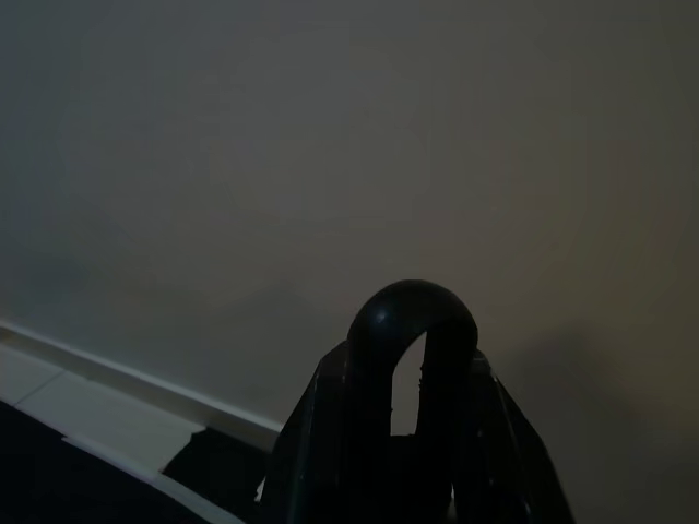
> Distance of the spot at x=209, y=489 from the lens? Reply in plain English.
The camera is separated from the spot at x=209, y=489 by 86.1 cm.
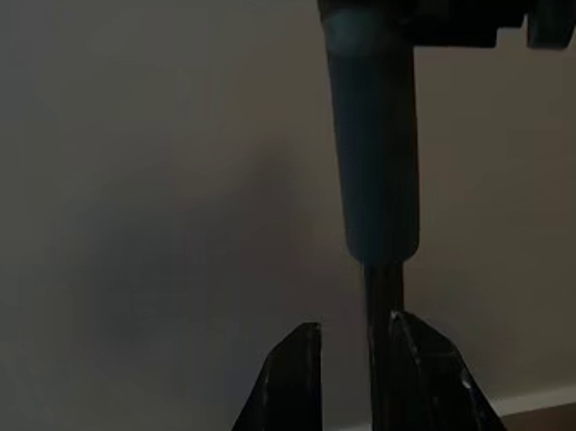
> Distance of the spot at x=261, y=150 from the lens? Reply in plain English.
The camera is separated from the spot at x=261, y=150 by 52.4 cm.
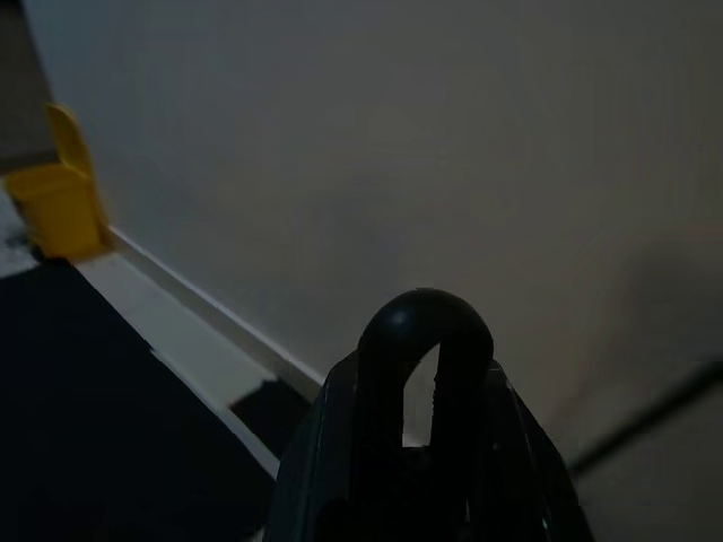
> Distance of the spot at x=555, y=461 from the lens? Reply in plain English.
The camera is separated from the spot at x=555, y=461 by 7.0 cm.
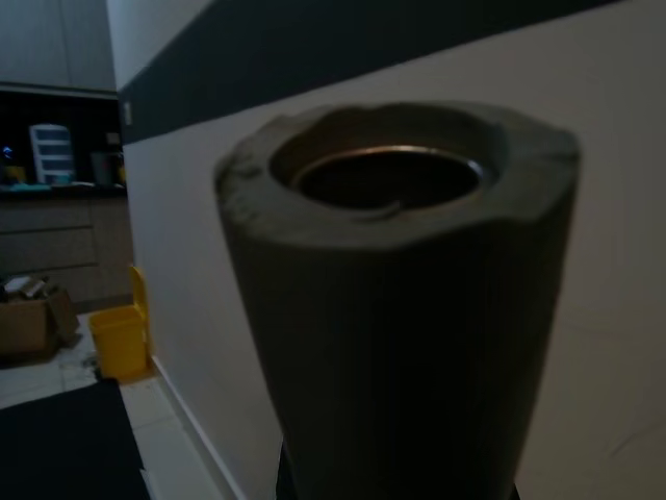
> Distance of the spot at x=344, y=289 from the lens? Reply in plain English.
The camera is separated from the spot at x=344, y=289 by 7.0 cm.
